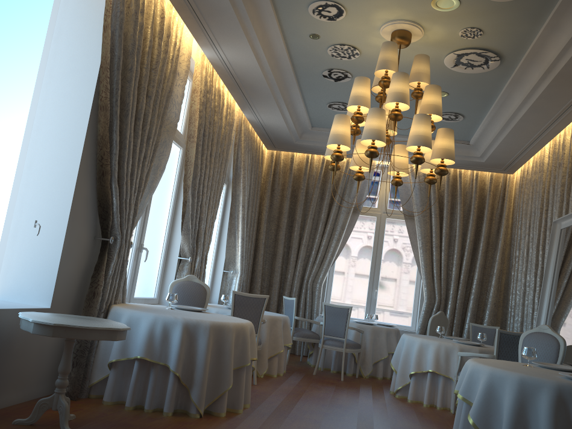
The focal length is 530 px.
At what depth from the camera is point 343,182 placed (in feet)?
35.7

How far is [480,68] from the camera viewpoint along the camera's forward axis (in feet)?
22.1

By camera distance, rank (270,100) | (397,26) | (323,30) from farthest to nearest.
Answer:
1. (270,100)
2. (323,30)
3. (397,26)

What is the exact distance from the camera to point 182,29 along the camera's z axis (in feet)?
21.2

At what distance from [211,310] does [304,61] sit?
12.0 feet

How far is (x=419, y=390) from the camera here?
703 centimetres

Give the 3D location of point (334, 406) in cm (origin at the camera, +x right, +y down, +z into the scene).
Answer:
(55, 216, 601)

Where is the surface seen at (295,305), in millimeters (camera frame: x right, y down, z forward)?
(152, 1523, 8979)

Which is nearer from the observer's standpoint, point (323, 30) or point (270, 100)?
point (323, 30)

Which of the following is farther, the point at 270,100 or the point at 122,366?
the point at 270,100

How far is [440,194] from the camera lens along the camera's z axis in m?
10.8

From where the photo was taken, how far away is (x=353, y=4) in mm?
5739

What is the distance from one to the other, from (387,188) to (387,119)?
16.3ft

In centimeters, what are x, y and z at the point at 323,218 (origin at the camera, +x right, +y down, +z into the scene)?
(77, 8, 1081)

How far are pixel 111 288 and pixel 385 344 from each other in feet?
16.9

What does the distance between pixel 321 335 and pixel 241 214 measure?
2.54 m

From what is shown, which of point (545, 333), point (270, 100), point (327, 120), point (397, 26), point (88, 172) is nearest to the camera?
point (88, 172)

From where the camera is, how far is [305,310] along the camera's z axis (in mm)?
10589

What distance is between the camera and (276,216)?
36.8 feet

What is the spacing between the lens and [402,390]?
721 centimetres

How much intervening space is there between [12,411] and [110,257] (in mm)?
1582

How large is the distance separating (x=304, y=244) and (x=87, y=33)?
6555mm
